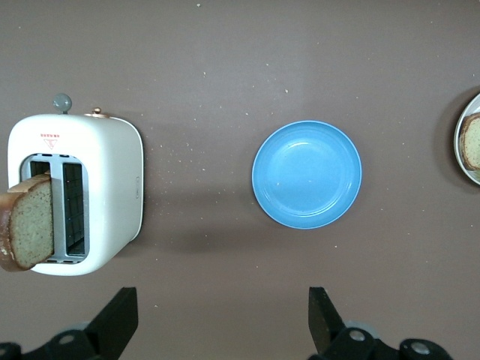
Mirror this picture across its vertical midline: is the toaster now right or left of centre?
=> right
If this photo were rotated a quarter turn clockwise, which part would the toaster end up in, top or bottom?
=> top
